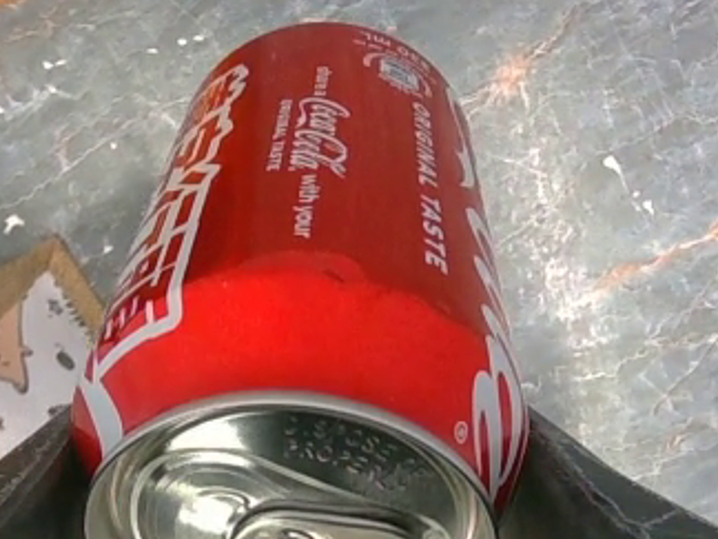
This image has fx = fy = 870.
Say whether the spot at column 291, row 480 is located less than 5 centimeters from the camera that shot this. No.
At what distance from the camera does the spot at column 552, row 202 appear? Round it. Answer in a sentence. It's roughly 38 centimeters from the lens.
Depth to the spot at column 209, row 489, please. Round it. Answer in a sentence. It's roughly 11 centimeters from the lens.
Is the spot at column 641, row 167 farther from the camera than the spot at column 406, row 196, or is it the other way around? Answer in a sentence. I'd go with the spot at column 641, row 167.
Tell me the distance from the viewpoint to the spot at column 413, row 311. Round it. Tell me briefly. Around 11 centimeters.
